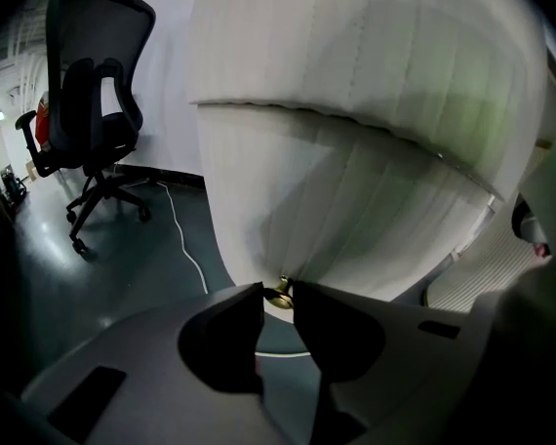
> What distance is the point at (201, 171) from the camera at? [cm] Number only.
74.1
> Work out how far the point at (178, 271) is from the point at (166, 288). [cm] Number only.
6.9
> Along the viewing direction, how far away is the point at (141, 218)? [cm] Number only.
54.7
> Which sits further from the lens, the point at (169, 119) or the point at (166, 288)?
point at (169, 119)
